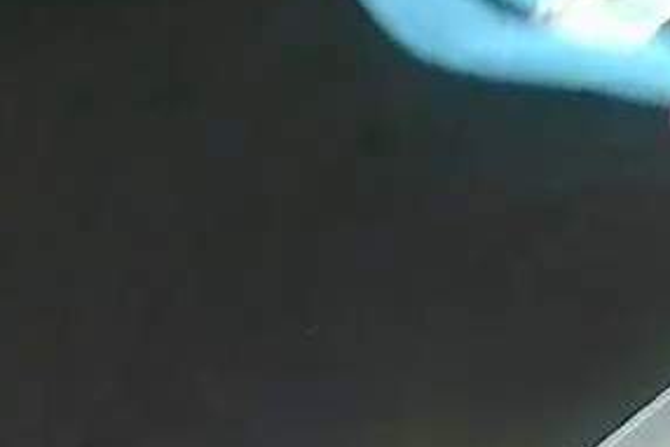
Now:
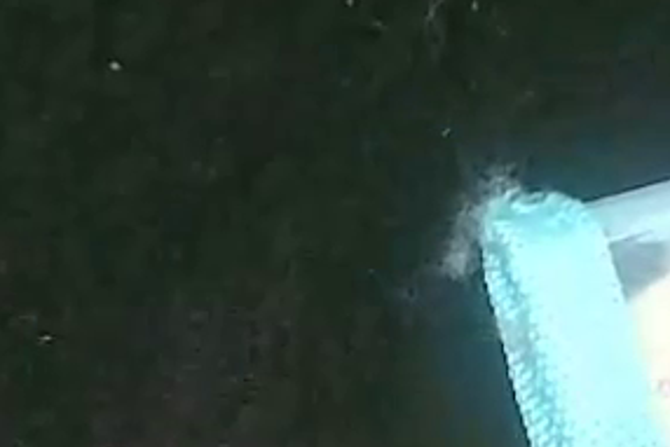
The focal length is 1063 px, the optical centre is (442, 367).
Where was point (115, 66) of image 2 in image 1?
out of view
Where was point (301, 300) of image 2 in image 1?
out of view
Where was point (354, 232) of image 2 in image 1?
out of view
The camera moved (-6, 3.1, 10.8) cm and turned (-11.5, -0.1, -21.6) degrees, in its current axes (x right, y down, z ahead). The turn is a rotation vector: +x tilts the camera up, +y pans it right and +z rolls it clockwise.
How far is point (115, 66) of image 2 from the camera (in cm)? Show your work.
In image 1: out of view, so can't triangulate
Depth by eye ~ 13.6 cm
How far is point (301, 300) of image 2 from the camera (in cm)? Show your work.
In image 1: out of view, so can't triangulate
Depth by eye ~ 13.5 cm
